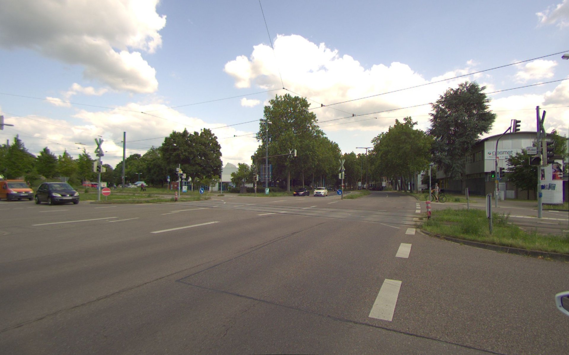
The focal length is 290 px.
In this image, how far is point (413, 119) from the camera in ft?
158

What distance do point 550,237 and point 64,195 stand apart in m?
26.7

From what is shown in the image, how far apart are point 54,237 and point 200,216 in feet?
16.7

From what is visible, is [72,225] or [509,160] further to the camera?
[509,160]

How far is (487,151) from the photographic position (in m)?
45.6

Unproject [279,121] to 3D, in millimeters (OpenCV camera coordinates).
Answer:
(-1252, -10238, 52939)

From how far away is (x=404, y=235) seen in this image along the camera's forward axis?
320 inches

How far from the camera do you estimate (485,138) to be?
150ft

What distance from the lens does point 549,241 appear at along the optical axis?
6.43 meters

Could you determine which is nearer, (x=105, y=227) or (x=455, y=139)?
(x=105, y=227)

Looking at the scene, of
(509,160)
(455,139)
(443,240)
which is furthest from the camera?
(455,139)

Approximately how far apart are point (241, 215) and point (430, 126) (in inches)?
2028

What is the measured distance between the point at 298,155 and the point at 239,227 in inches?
1796

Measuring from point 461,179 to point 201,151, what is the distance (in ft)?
155

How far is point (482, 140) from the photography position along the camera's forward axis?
45.9 m

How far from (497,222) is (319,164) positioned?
189ft

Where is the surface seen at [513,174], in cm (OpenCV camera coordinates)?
(2789, -62, 3592)

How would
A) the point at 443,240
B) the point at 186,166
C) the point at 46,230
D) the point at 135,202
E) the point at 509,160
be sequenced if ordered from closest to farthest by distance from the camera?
the point at 443,240
the point at 46,230
the point at 135,202
the point at 509,160
the point at 186,166

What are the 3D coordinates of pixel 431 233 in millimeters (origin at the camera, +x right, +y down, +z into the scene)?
(4111, 1474, 8290)

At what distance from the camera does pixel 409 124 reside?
49.2m

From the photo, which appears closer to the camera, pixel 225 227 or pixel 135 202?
pixel 225 227

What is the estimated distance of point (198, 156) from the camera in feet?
187

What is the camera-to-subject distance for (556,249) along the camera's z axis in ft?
19.1
